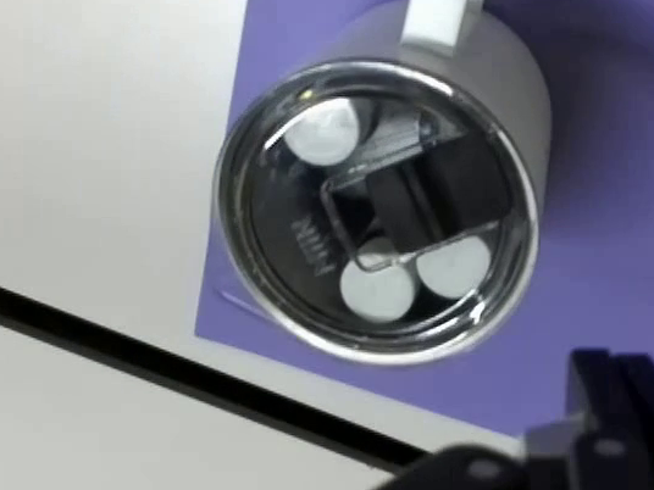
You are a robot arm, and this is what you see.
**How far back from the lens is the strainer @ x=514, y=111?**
~240 mm.

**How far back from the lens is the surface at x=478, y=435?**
~374 mm.

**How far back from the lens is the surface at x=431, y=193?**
~232 mm.

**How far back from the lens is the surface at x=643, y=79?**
~296 mm.

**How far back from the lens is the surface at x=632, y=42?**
~292 mm.

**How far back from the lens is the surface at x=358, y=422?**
~389 mm.

